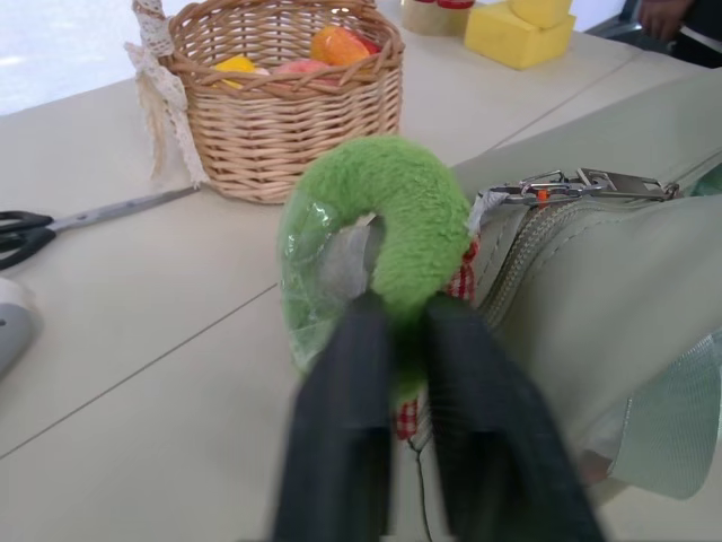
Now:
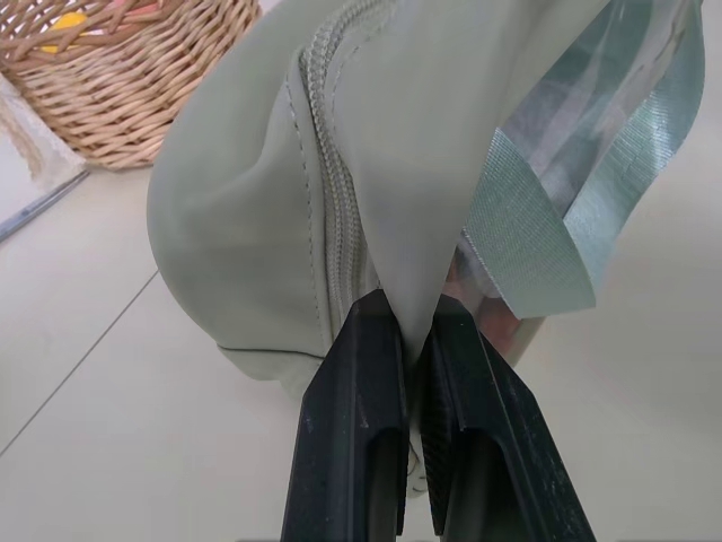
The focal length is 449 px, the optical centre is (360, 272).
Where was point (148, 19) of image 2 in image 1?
[326, 90]
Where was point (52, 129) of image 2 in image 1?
[195, 145]
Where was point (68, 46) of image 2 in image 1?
[252, 89]
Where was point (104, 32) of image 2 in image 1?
[287, 88]
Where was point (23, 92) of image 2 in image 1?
[189, 108]
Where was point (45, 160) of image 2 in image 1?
[165, 166]
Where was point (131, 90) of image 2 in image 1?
[282, 139]
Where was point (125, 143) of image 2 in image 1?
[250, 178]
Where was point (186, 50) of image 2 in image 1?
[342, 123]
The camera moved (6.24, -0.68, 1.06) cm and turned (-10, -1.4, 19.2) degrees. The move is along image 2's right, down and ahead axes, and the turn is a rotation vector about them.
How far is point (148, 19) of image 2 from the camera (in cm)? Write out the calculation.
Match in image 1: (326, 90)
Lens distortion: small
Without the rotation = (326, 90) rotated by (10, 1.4, -19.2) degrees = (258, 15)
Shift in x = 258 − 148 = 110 px
Pixels from centre = 258 − 360 = -102 px
Depth = (focal length × move right − pixels from centre × move ahead) ÷ shift = (449 × 6.24 − (-102) × 1.06) ÷ 110 = (2801.76 − (-108.12)) ÷ 110 = 2909.88 ÷ 110 = 26.5 cm
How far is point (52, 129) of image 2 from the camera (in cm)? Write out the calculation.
Match in image 1: (195, 145)
Lens distortion: small
Without the rotation = (195, 145) rotated by (10, 1.4, -19.2) degrees = (151, 123)
Shift in x = 151 − 52 = 99 px
Pixels from centre = 151 − 360 = -209 px
Depth = (focal length × move right − pixels from centre × move ahead) ÷ shift = (449 × 6.24 − (-209) × 1.06) ÷ 99 = (2801.76 − (-221.54)) ÷ 99 = 3023.3 ÷ 99 = 30.5 cm
